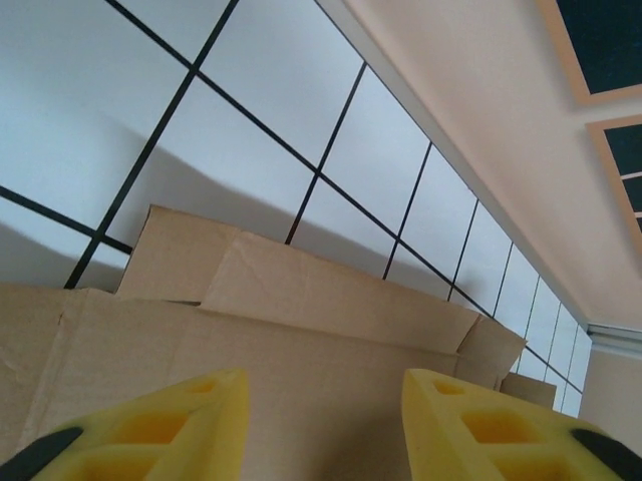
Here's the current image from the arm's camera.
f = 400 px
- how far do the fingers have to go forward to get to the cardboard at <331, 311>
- about 0.152 m
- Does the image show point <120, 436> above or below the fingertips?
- below
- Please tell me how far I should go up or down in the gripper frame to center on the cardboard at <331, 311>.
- down by 0.089 m
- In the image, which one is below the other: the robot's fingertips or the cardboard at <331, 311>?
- the robot's fingertips
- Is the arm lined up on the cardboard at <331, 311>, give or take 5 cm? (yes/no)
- no
